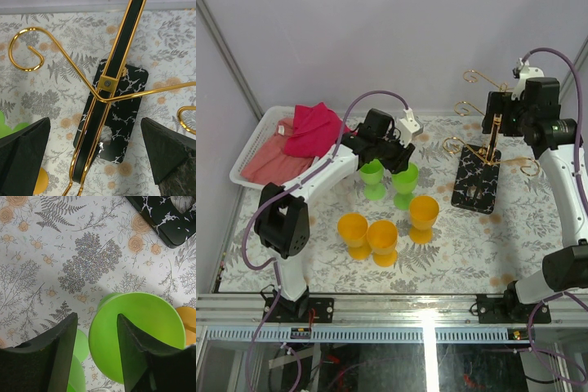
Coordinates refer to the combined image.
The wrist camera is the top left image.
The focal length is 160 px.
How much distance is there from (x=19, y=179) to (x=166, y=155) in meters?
0.09

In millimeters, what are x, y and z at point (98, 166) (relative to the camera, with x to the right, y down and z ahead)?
(2, 188, 433)

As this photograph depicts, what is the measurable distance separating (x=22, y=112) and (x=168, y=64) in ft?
1.48

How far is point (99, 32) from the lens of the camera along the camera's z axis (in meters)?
0.49

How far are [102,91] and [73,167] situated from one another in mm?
89

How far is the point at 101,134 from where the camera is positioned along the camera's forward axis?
444 mm

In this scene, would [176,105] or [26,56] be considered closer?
[176,105]

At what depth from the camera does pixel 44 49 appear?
0.50 metres

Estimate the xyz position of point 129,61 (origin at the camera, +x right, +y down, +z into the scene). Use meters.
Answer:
(0.093, -0.107, 0.465)

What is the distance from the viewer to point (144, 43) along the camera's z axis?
46.9 cm

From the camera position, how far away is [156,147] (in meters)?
0.11

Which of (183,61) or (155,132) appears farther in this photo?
(183,61)

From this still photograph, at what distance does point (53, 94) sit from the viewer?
1.561 feet

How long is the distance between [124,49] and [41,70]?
1.223 feet

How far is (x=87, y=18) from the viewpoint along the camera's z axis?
0.50 m

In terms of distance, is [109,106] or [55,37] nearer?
[109,106]

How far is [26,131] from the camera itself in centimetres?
10.3
